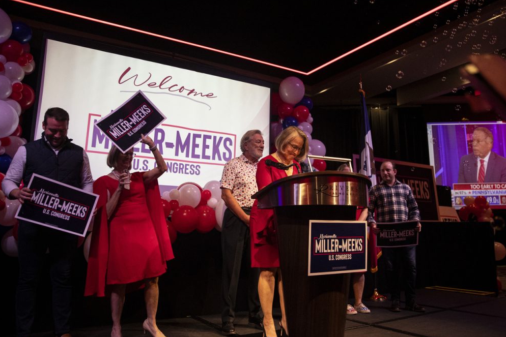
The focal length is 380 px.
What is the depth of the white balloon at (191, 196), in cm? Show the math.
Endpoints: (191, 183), (191, 207)
Actual span ≈ 26.5 cm
Apparent span = 207 - 183 = 24 px
Distance from the camera = focal length · actual span / apparent span = 380 · 26.5 / 24 = 419.6 cm
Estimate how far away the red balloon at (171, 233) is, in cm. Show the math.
Endpoints: (167, 220), (172, 243)
Actual span ≈ 22.1 cm
Apparent span = √((172 - 167)² + (243 - 220)²) = 24 px
Distance from the camera = focal length · actual span / apparent span = 380 · 22.1 / 24 = 349.9 cm
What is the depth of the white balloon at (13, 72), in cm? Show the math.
Endpoints: (12, 61), (12, 82)
Actual span ≈ 23.7 cm
Apparent span = 82 - 61 = 21 px
Distance from the camera = focal length · actual span / apparent span = 380 · 23.7 / 21 = 428.9 cm
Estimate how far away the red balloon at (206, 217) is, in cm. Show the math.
Endpoints: (205, 205), (205, 232)
Actual span ≈ 28.0 cm
Apparent span = 232 - 205 = 27 px
Distance from the camera = focal length · actual span / apparent span = 380 · 28.0 / 27 = 394.1 cm
